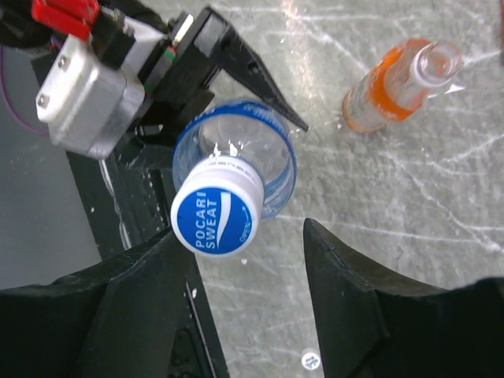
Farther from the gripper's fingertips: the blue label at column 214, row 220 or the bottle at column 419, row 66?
the bottle
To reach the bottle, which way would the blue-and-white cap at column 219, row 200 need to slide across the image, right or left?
right
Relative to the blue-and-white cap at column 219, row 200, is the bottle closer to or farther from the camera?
farther
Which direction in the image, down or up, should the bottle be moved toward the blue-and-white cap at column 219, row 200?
down
